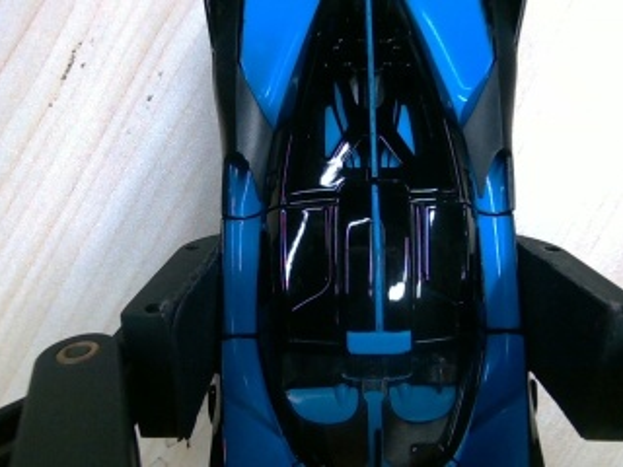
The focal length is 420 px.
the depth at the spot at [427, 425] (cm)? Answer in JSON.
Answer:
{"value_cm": 7.1}
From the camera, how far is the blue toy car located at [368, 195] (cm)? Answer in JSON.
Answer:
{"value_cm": 7.2}
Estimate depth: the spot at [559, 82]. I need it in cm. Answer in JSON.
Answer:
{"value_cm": 11.4}
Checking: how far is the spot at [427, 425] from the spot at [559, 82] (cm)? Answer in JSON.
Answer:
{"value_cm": 10.0}
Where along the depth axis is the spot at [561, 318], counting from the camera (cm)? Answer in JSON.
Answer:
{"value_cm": 6.7}
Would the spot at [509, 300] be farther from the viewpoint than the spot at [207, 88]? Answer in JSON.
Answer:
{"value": false}
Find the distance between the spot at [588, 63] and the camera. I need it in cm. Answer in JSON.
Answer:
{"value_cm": 11.3}
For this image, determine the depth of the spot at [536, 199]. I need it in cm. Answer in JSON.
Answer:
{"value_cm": 11.6}
